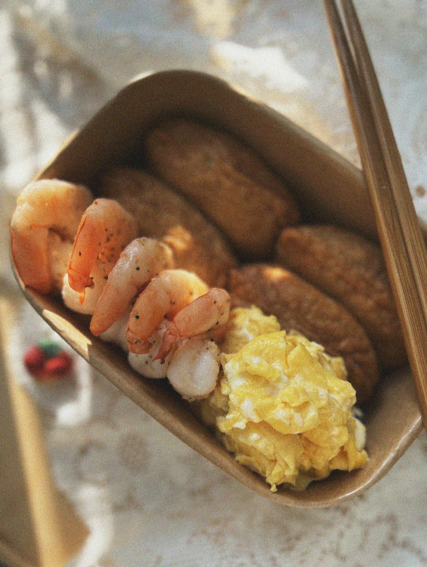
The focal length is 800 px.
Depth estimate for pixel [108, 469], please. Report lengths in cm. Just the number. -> 36.7
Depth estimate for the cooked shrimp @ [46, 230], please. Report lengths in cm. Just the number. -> 31.8
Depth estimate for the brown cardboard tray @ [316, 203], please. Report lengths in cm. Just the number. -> 36.1
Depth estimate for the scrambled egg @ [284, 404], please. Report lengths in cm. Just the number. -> 29.3
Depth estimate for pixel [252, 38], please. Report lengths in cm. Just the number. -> 39.6
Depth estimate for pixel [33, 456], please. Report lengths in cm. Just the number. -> 37.5
